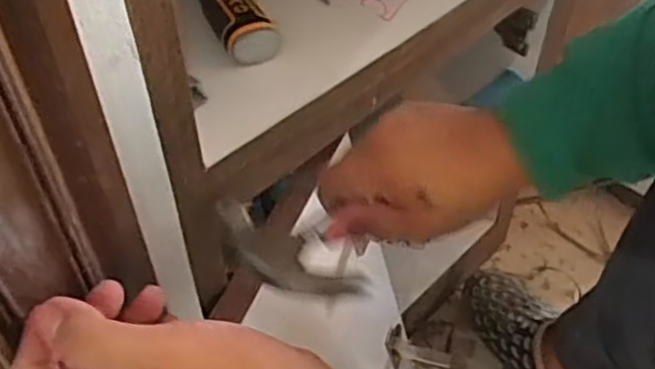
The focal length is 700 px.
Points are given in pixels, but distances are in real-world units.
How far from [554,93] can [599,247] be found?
2.218 ft

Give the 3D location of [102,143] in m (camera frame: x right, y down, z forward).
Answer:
(-0.093, -0.017, 0.294)

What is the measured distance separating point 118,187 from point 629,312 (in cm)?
58.9

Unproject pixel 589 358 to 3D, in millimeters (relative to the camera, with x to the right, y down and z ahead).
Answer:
(283, 188, 741)

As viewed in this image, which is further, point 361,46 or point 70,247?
point 361,46

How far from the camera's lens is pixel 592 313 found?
28.99 inches

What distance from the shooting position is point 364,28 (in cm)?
53.2

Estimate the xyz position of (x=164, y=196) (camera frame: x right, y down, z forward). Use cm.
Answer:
(-8.9, 0.6, 38.6)

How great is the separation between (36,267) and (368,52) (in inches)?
11.60

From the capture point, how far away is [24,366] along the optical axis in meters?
0.29

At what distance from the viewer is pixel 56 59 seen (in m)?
0.26

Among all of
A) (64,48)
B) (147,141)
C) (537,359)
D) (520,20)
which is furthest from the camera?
(537,359)

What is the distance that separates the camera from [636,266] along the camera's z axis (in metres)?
0.70

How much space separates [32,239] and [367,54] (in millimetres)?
292

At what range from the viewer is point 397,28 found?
0.53m

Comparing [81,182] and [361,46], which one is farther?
[361,46]

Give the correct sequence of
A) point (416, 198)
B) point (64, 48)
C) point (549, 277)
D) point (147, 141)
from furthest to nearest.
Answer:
1. point (549, 277)
2. point (416, 198)
3. point (147, 141)
4. point (64, 48)

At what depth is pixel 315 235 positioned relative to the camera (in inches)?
16.84

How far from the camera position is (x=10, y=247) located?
287 mm

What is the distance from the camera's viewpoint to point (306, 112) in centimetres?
47.0

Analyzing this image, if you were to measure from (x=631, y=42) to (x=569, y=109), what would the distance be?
5.0 centimetres

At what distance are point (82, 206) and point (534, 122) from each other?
252 millimetres

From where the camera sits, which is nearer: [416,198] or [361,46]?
[416,198]
